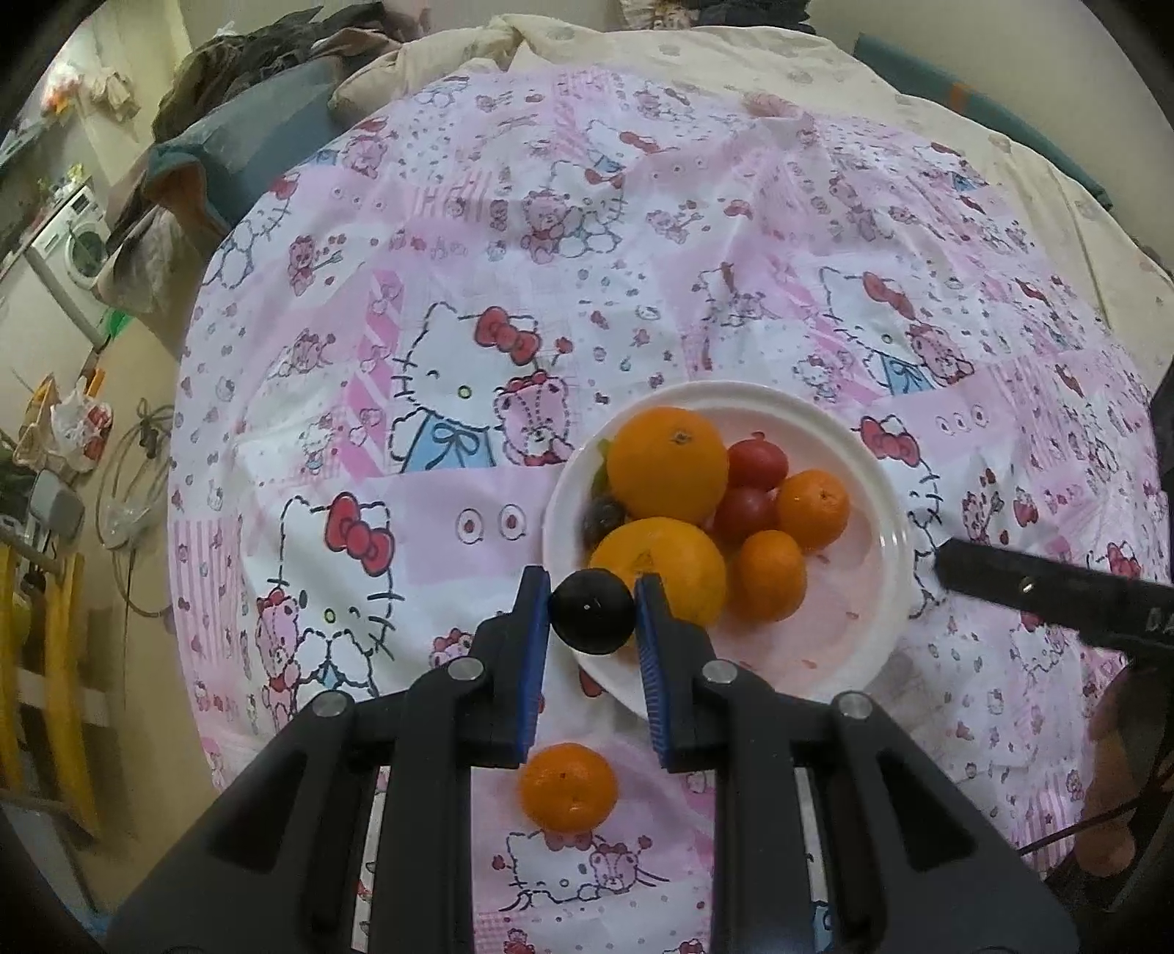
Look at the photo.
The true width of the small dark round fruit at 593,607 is 24 mm.
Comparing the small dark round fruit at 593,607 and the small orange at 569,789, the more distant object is the small orange.
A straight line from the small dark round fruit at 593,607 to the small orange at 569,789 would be 99 mm long.
